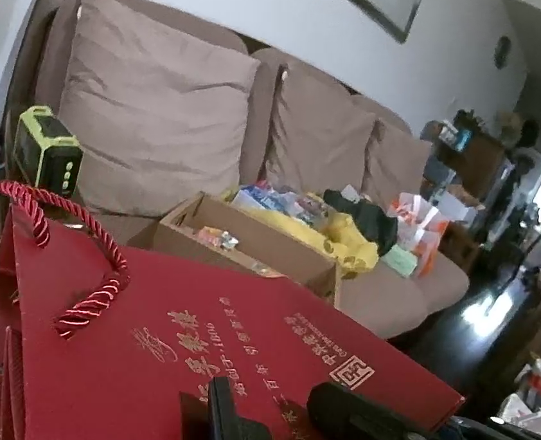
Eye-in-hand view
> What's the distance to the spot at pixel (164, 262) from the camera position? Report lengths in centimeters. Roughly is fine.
About 19cm.
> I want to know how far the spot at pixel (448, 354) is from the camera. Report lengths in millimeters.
About 1956mm.
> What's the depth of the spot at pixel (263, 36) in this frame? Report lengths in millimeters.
About 1368mm.
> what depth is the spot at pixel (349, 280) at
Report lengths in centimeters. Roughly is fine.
About 107cm.
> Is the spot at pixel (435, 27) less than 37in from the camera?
No.
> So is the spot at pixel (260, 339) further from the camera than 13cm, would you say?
Yes.
